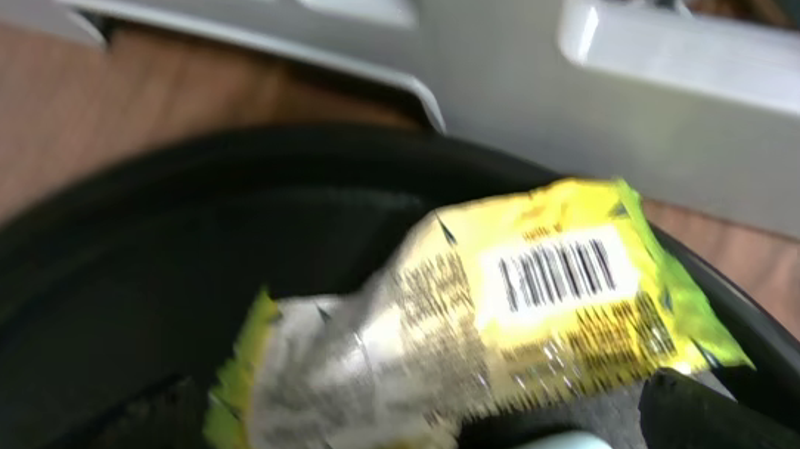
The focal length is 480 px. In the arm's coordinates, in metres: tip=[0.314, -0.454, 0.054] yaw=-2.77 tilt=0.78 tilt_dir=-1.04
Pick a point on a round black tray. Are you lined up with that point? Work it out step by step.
Round black tray: pixel (102, 291)
Going straight down, the gripper lands at: (427, 394)
Offset right in the image ≈ -0.124 m
Offset up in the image ≈ 0.032 m
Image right, in the arm's axes = (cos(yaw), sin(yaw)) = (cos(-2.77), sin(-2.77)) = (-0.932, -0.363)
Image up, in the arm's axes = (-sin(yaw), cos(yaw)) = (0.363, -0.932)
Move = offset right × image right + offset up × image up = -0.124 × (-0.932, -0.363) + 0.032 × (0.363, -0.932) = (0.127, 0.015) m
New position = tip + move = (0.314, -0.454) + (0.127, 0.015) = (0.441, -0.439) m
Distance to move = √(0.127² + 0.015²) = 0.128 m
Lined up (within 0.02 m)? 0.128 ≥ 0.02, so no
